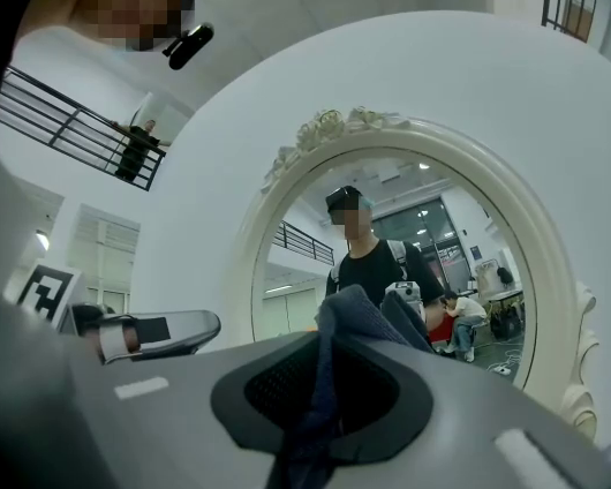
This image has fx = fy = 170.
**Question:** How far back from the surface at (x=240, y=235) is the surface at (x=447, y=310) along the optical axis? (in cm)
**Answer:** 186

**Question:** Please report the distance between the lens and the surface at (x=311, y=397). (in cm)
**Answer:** 9

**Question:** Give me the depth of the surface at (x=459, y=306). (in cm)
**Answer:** 208

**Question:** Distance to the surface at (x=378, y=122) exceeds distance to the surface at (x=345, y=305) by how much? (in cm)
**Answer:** 14

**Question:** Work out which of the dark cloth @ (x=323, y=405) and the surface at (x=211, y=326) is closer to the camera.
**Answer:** dark cloth @ (x=323, y=405)

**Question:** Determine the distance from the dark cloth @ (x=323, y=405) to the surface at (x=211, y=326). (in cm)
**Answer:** 12

